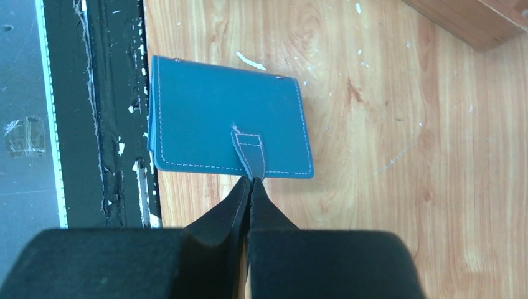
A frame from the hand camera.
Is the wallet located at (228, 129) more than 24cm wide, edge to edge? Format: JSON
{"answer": false}
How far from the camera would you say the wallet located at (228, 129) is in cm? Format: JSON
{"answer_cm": 15.6}
